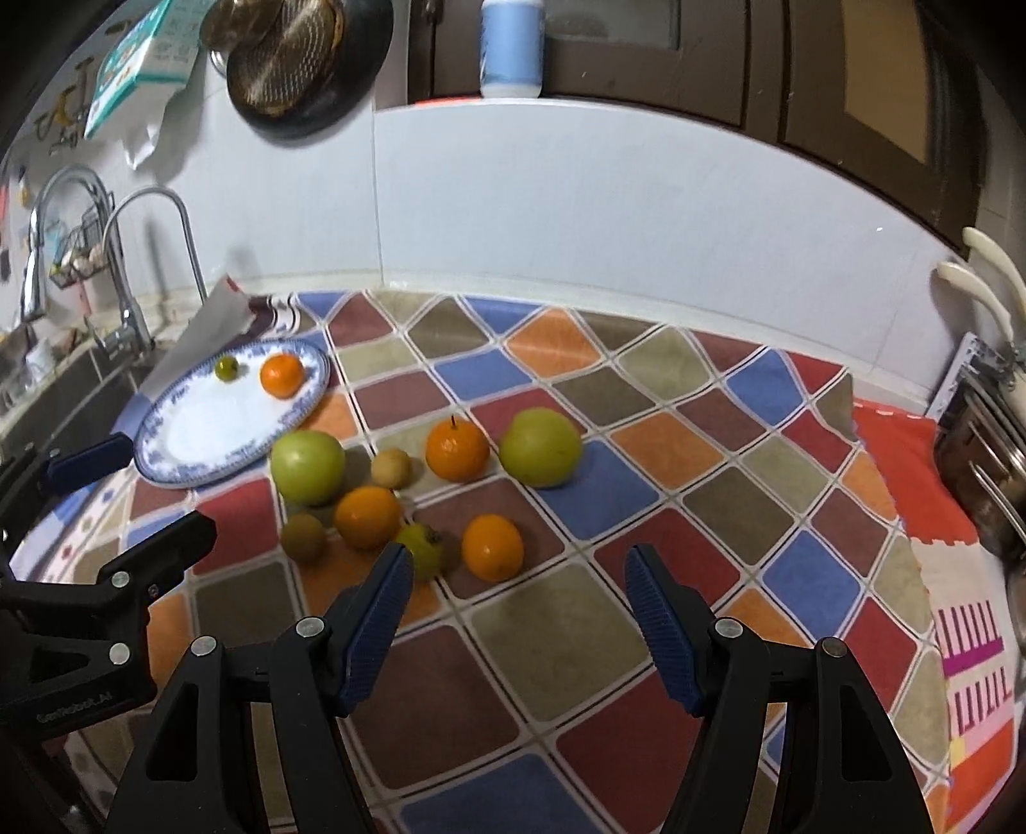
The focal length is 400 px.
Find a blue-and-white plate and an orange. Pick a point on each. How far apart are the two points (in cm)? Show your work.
Blue-and-white plate: at (204, 430), depth ≈ 27.7 cm
Orange: at (493, 545), depth ≈ 19.1 cm
Difference across the image ≈ 27.9 cm
Depth difference = 27.7 - 19.1 = 8.6 cm
Distance = √(difference across the image² + depth difference²) = √(27.9² + 8.6²) = 29.2 cm
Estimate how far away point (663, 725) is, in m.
0.142
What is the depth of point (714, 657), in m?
0.061
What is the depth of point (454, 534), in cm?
22.4
